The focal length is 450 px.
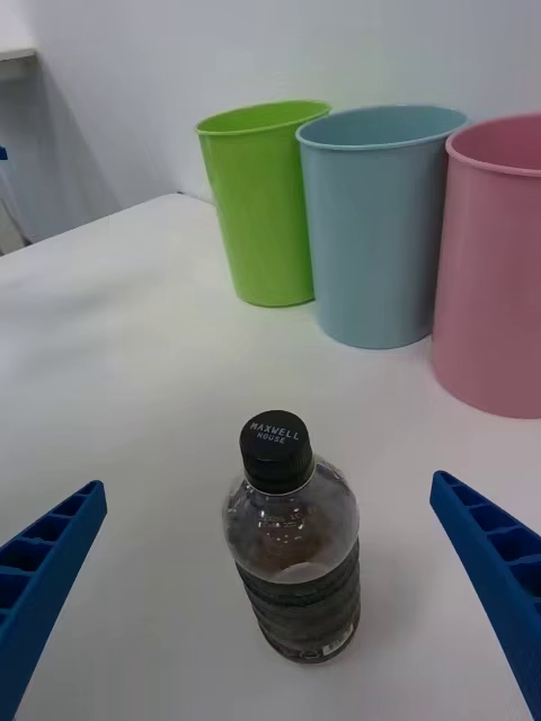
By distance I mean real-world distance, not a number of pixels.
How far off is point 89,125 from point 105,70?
0.794 ft

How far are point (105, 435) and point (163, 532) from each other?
141 millimetres

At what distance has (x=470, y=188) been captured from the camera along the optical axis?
323 millimetres

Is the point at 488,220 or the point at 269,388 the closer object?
the point at 488,220

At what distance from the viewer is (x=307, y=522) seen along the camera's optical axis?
0.197 meters

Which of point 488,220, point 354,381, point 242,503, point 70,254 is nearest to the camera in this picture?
point 242,503

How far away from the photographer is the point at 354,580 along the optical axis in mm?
235

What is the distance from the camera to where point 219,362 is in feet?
1.737

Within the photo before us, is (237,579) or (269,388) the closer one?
(237,579)

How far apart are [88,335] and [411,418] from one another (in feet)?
1.438

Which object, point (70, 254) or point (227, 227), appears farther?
point (70, 254)

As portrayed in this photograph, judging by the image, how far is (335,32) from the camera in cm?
53.0

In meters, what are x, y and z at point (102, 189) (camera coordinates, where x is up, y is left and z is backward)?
(0.544, 0.511, -1.374)

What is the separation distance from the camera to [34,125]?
154.2 cm

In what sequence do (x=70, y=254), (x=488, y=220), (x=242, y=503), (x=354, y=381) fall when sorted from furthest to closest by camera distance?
(x=70, y=254), (x=354, y=381), (x=488, y=220), (x=242, y=503)

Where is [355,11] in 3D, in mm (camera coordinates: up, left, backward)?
(401, -102, -498)

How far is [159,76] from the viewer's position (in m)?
0.858

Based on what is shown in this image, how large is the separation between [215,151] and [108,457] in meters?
0.348

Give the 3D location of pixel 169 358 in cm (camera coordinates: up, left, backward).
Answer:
(0.6, 11.8, -54.5)

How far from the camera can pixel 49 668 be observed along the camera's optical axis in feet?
0.963

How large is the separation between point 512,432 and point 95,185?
140.8cm

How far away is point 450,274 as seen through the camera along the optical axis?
14.99 inches

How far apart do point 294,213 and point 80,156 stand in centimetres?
114.9
